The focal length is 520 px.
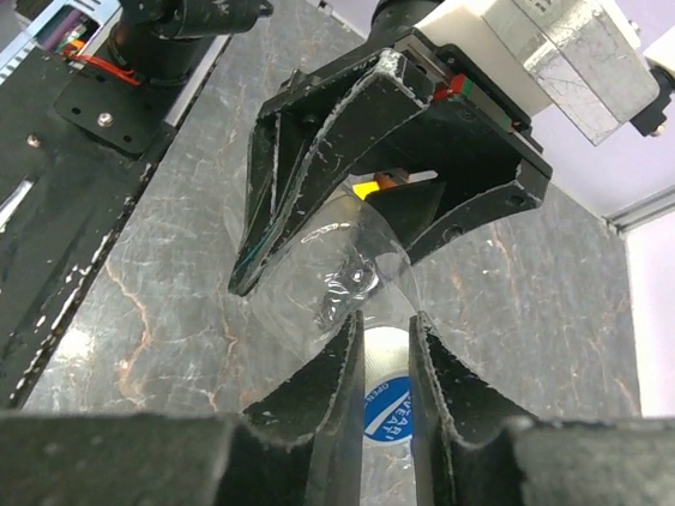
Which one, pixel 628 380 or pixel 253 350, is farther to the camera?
pixel 628 380

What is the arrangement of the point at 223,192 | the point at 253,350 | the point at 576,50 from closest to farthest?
the point at 576,50 → the point at 253,350 → the point at 223,192

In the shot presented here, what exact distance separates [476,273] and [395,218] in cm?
40.2

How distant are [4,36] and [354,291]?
399 millimetres

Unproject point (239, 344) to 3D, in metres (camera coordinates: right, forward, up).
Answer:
(-0.078, 0.428, -0.074)

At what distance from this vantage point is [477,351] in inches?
22.28

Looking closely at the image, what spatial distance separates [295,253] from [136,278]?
0.820ft

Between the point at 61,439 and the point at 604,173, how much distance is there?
95.0 cm

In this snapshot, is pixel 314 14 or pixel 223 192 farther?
pixel 314 14

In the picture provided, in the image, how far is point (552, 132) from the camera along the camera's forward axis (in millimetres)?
810

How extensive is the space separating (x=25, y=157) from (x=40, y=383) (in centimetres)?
16.2

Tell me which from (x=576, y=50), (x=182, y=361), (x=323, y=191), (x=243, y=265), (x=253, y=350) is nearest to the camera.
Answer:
(x=576, y=50)

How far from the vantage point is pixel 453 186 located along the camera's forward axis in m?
0.22

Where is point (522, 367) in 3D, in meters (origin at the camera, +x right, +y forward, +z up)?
(0.221, 0.597, -0.137)

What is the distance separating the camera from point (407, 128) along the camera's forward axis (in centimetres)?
20.4

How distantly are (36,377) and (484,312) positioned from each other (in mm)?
441

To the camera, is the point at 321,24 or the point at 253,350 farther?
the point at 321,24

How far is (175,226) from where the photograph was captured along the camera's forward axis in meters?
0.44

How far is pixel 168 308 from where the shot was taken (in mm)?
411

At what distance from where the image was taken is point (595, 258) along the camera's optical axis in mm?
781

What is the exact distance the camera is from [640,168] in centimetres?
81.9

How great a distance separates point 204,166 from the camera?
1.560 feet

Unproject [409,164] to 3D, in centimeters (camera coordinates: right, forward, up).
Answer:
(3.3, 23.1, 3.9)
